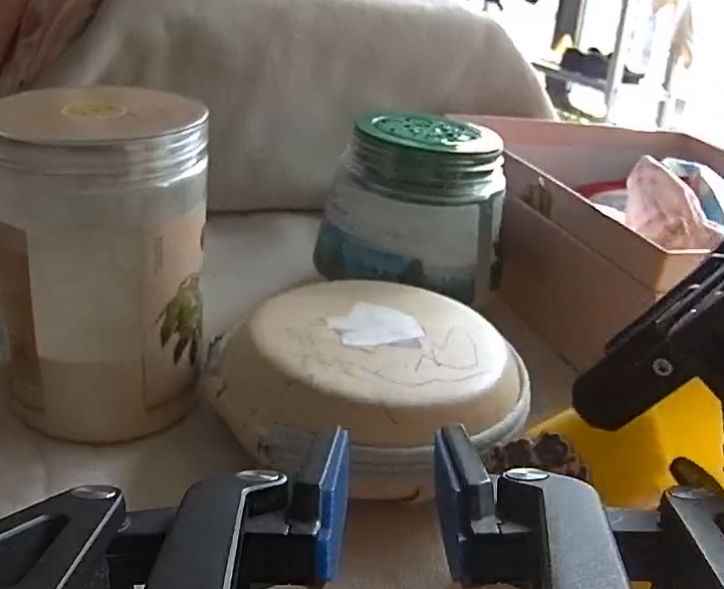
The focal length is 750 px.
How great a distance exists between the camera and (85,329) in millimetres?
214

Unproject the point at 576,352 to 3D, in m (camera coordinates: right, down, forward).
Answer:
(0.090, 0.025, 0.308)

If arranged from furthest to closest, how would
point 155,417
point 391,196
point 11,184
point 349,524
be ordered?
point 391,196 → point 155,417 → point 349,524 → point 11,184

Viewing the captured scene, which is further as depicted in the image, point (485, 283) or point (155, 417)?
point (485, 283)

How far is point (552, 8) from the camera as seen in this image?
2.674m

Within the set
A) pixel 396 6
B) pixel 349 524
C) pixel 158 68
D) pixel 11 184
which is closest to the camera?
pixel 11 184

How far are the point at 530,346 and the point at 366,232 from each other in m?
0.089

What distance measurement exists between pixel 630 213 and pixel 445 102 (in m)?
0.163

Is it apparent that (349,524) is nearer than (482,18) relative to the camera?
Yes

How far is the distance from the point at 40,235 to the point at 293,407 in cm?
8.7

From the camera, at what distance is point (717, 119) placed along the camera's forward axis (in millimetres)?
2311

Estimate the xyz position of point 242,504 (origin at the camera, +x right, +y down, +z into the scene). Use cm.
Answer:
(-1.6, 2.7, 9.5)

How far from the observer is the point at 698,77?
228.0 centimetres

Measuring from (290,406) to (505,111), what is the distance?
0.299 meters

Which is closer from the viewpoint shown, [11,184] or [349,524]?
[11,184]

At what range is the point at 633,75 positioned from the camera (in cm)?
214.1

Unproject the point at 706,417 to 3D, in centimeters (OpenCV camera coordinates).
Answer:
(9.5, 3.5, 19.1)

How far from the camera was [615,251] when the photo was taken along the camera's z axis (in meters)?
0.285

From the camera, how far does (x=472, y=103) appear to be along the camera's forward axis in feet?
1.448

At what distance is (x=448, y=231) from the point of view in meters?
0.302

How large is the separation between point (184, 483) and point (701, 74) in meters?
2.516

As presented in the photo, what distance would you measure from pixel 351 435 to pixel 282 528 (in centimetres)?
10.7

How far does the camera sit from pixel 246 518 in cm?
10.0
